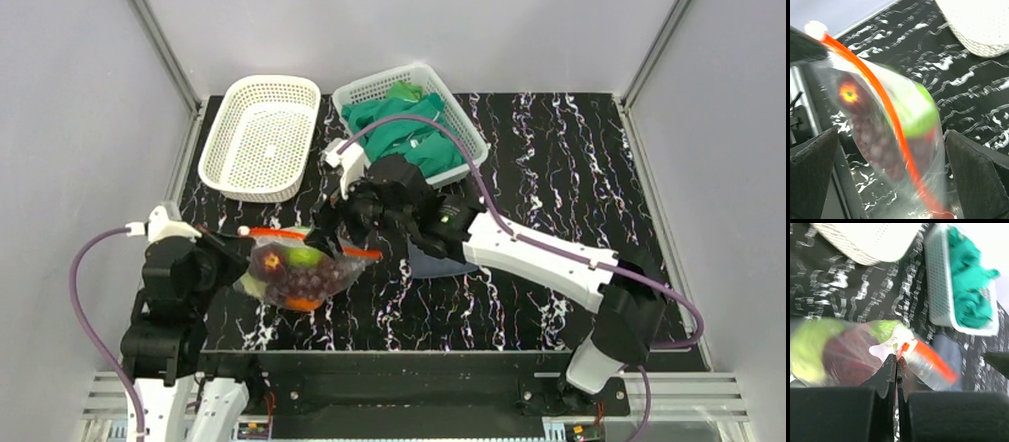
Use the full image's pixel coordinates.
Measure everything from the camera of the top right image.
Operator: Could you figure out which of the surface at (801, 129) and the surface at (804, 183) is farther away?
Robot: The surface at (801, 129).
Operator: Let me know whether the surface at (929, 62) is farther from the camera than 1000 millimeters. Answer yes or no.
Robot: No.
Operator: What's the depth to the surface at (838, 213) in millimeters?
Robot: ~374 millimeters.
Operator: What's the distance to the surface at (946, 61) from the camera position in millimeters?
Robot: ~430 millimeters.
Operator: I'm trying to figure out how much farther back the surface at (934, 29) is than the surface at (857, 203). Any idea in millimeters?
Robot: ~88 millimeters.
